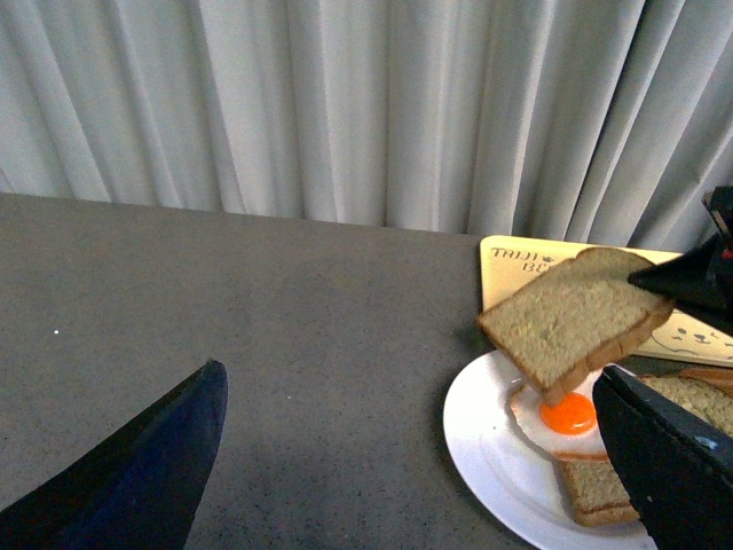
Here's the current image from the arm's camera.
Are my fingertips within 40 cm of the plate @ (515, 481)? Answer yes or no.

yes

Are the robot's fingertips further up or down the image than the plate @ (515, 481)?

up

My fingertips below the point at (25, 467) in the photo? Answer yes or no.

no

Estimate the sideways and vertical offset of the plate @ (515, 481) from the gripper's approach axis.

right by 10.3 cm, then down by 23.0 cm

